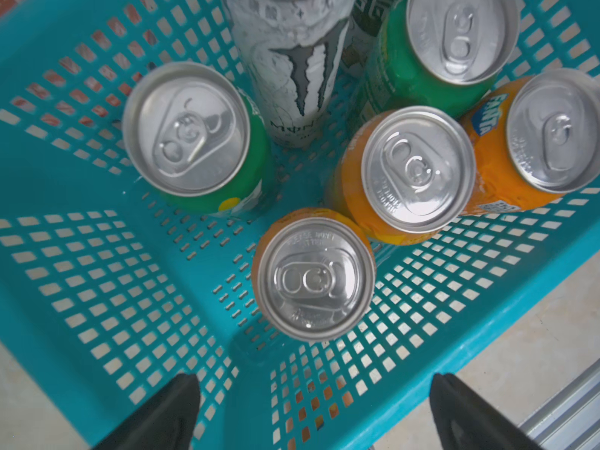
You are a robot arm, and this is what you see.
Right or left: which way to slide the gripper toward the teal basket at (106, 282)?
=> left
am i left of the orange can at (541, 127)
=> Yes.
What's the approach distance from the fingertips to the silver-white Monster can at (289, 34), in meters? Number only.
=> 0.047
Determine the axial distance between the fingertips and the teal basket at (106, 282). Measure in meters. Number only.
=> 0.074
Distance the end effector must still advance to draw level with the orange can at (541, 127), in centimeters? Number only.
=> 6.3
